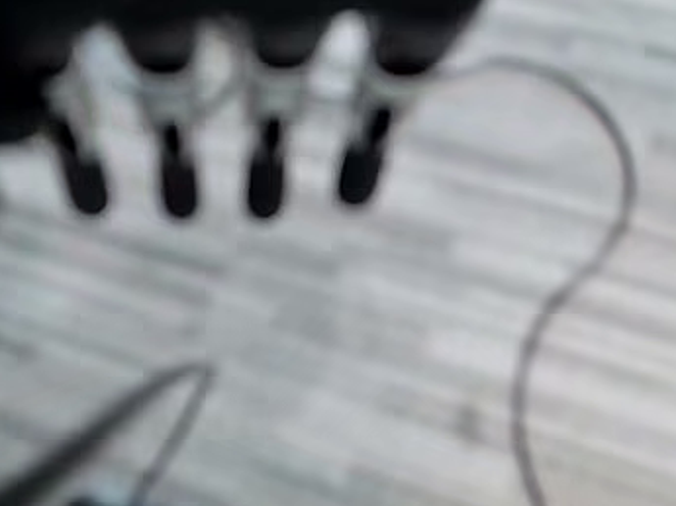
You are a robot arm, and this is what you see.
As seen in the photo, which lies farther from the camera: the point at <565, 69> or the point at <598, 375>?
It's the point at <565, 69>.
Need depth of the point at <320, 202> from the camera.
The depth is 75.7cm.
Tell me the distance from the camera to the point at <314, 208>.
It's 75.3cm away.
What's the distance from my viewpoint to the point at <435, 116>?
It's roughly 83.1cm from the lens.
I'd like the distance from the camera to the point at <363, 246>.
The camera is 73.5cm from the point at <363, 246>.
